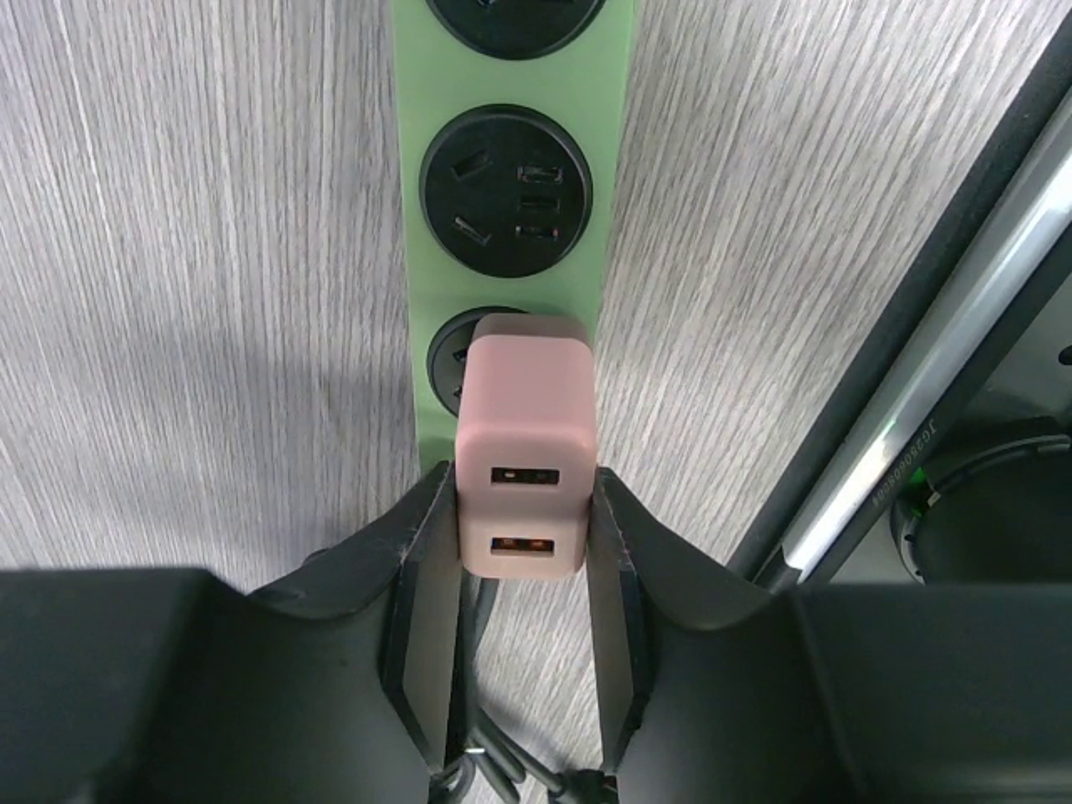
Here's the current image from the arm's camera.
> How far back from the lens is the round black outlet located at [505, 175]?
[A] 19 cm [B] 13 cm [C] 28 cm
B
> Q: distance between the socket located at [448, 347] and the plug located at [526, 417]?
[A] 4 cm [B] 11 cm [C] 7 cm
A
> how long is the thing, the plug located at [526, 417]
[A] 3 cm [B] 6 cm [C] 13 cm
B
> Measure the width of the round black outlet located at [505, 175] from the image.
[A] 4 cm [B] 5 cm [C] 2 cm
A
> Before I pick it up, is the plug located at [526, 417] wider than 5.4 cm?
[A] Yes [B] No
B
